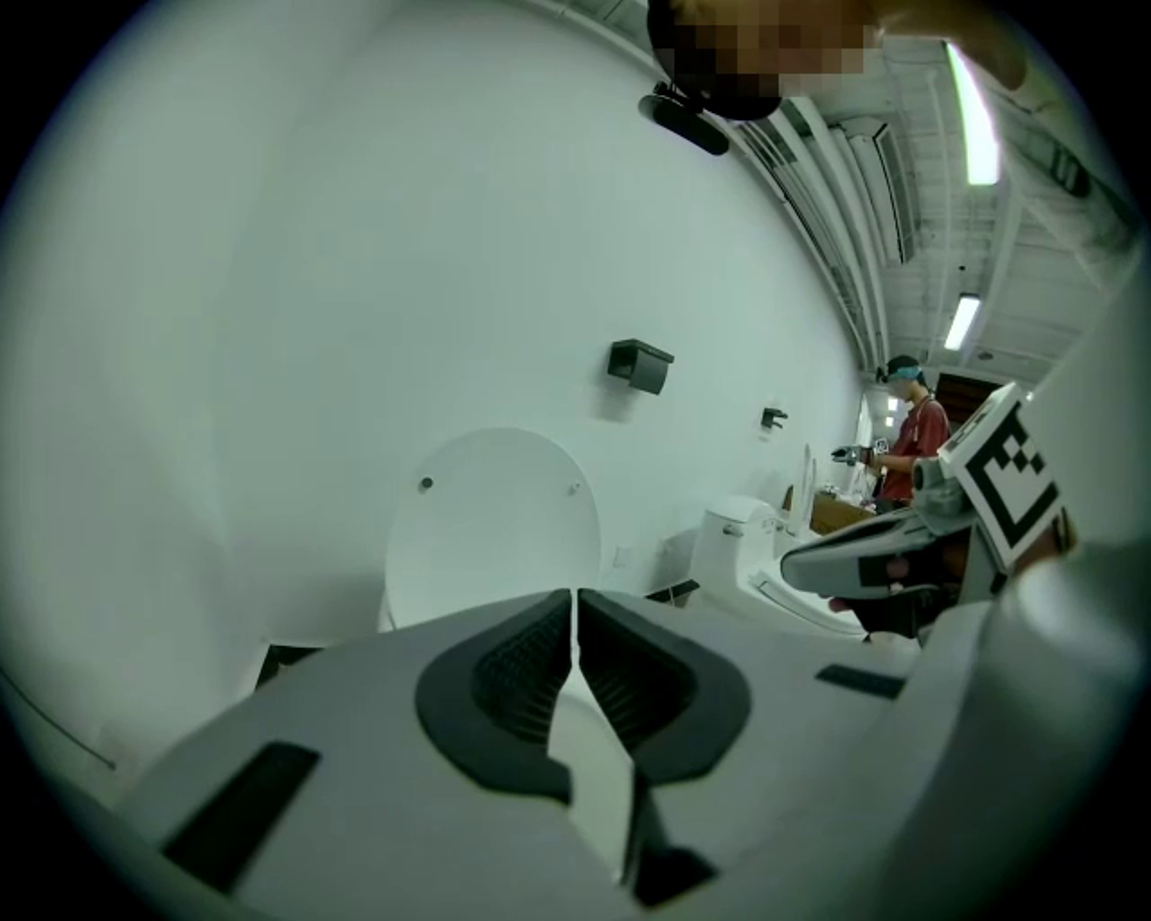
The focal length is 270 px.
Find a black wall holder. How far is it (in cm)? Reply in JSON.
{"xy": [637, 364], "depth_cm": 73.0}
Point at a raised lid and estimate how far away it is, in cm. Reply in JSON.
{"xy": [495, 522], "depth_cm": 42.1}
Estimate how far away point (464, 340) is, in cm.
60.0
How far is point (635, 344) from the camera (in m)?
0.714
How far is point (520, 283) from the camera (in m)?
0.623
